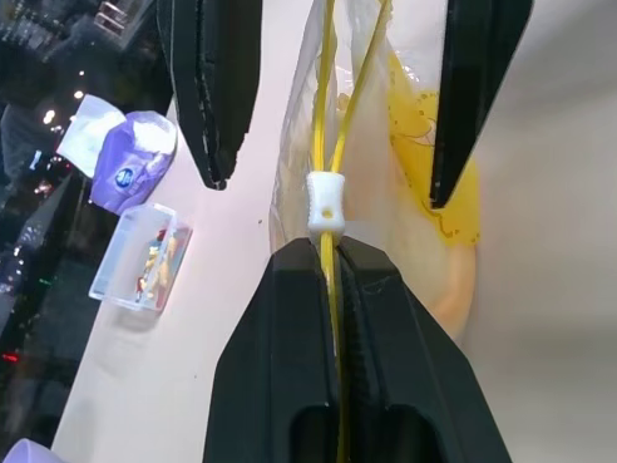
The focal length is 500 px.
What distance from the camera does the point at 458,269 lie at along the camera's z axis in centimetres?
19.8

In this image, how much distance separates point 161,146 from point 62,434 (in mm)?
341

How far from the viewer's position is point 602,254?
173mm

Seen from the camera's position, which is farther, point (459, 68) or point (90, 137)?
point (90, 137)

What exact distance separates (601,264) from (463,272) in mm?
46

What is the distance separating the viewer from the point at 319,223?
0.297 feet

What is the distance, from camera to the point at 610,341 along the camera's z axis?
0.527 feet

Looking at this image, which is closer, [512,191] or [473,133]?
[473,133]

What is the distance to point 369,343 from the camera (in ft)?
0.223

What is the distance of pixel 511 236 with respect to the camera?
0.658 feet

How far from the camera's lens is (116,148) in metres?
0.600

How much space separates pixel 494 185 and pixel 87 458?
407mm

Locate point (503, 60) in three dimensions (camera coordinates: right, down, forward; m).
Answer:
(0.042, -0.037, 0.107)

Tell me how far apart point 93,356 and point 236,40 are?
1.614 feet

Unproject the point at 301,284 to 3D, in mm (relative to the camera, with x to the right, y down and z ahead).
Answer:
(-1, 8, 76)

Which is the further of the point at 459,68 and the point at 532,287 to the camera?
the point at 532,287

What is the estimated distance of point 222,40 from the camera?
0.110 m
